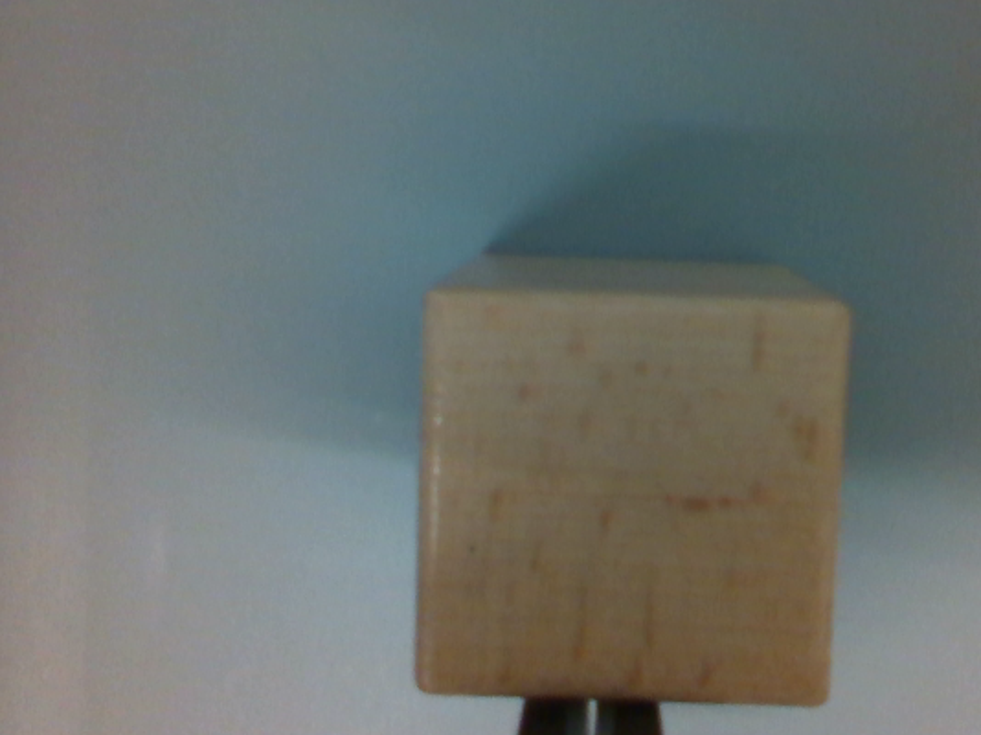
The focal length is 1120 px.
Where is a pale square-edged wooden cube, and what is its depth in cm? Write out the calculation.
Position in the image: (634, 418)
Endpoints: (420, 472), (839, 486)
Apparent span = sqrt((839 - 420)**2 + (486 - 472)**2) = 419 px
True span ~ 4.4 cm
Distance = focal length * true span / apparent span = 1120 * 4.4 / 419 = 11.8 cm
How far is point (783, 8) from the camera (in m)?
0.154
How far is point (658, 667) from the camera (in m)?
0.121
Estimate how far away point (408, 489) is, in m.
0.162
